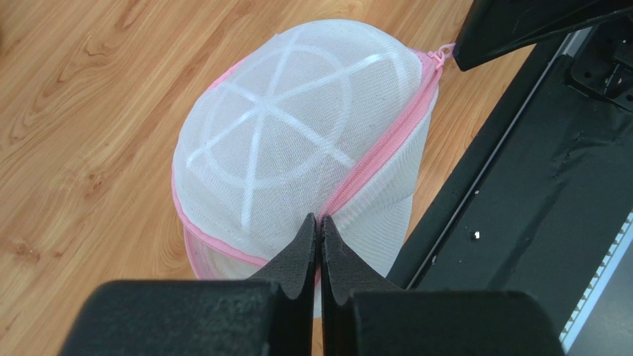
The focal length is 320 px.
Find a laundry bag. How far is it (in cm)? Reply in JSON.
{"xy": [302, 139], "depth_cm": 15.8}
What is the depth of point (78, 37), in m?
0.332
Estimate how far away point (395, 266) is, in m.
0.284
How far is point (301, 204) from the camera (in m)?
0.151
